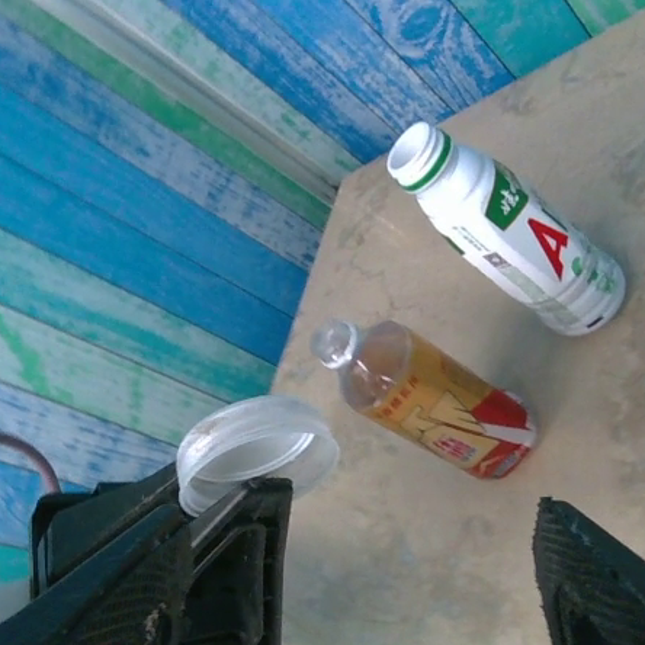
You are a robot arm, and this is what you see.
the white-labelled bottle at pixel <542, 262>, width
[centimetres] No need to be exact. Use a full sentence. The white-labelled bottle at pixel <542, 262> has a width of 6 cm.
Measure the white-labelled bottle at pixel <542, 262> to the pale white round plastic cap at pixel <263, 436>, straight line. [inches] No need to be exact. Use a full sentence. The pale white round plastic cap at pixel <263, 436> lies at a distance from the white-labelled bottle at pixel <542, 262> of about 11 in.
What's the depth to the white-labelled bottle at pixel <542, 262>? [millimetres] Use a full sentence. From the viewpoint of this photo, the white-labelled bottle at pixel <542, 262> is 366 mm away.
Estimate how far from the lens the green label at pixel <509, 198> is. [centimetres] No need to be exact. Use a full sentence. The camera sees the green label at pixel <509, 198> at a depth of 34 cm.
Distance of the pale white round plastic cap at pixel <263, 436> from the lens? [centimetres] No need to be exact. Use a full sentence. Along the camera's viewing axis, the pale white round plastic cap at pixel <263, 436> is 14 cm out.
